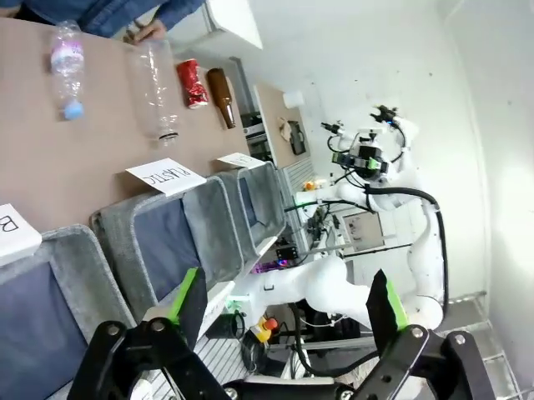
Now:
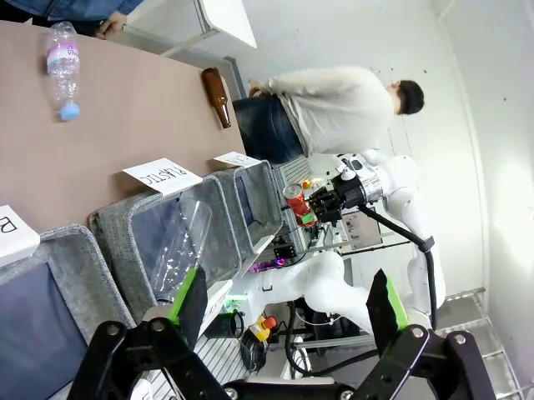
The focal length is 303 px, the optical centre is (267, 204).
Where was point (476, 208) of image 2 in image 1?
[478, 212]
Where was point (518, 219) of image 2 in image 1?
[521, 223]
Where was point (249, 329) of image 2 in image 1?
[250, 330]
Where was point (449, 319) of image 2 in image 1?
[450, 322]
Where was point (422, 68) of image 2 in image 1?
[428, 71]
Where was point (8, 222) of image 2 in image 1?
[10, 221]
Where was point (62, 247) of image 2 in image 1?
[63, 247]
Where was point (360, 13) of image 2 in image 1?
[366, 15]
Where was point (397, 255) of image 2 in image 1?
[399, 257]
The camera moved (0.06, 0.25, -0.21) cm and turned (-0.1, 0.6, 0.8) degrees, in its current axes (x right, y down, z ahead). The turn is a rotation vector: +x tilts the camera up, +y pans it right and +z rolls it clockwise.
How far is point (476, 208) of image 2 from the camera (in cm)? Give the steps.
In image 1: (478, 212)
Lens distortion: too large to triangulate
Depth: about 296.8 cm
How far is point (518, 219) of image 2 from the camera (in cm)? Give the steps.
In image 1: (521, 223)
Lens distortion: too large to triangulate
Depth: about 207.5 cm
